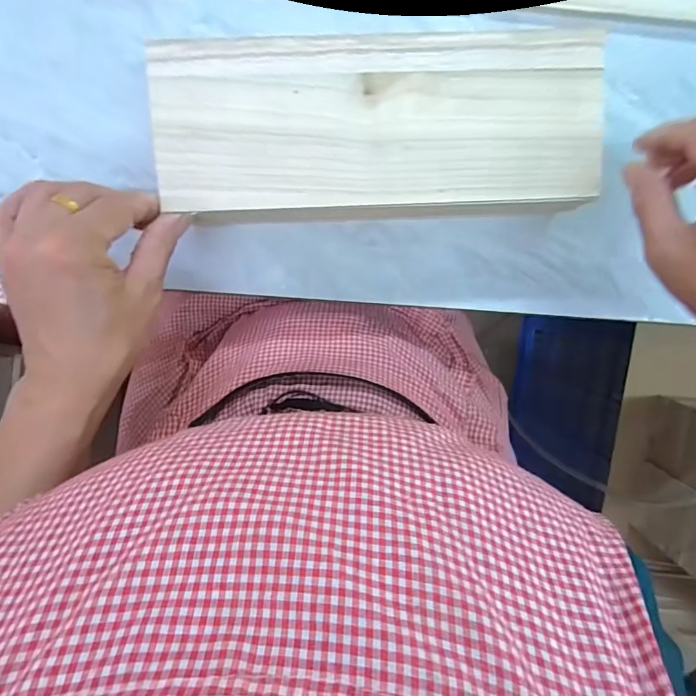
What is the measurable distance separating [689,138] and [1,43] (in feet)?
1.484

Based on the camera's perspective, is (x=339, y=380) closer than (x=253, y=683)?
No

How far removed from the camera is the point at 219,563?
14.1cm

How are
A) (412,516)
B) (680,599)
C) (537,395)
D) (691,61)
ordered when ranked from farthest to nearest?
(537,395), (680,599), (691,61), (412,516)

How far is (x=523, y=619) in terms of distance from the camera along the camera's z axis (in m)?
0.138

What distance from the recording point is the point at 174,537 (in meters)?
0.146

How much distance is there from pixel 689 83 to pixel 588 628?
0.390 m

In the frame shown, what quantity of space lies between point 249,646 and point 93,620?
0.047 meters

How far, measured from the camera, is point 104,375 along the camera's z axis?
248 millimetres

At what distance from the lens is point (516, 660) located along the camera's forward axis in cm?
12.5

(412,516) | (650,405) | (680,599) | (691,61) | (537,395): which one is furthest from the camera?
(537,395)

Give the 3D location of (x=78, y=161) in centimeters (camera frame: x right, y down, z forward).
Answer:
(-20.2, -14.0, 33.3)

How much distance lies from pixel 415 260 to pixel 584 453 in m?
0.592

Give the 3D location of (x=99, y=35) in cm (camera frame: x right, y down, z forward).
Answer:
(-17.9, -22.5, 32.1)

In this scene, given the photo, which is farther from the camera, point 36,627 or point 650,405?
point 650,405

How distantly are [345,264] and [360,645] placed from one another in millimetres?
271

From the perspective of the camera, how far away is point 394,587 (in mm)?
135

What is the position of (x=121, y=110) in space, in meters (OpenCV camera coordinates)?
(-0.166, -0.174, 0.326)

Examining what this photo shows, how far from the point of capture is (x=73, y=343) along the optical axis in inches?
9.24

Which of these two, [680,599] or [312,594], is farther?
[680,599]

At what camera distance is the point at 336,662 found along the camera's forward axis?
12.2 cm

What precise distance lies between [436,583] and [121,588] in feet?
0.315

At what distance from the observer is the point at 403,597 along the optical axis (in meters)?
0.134
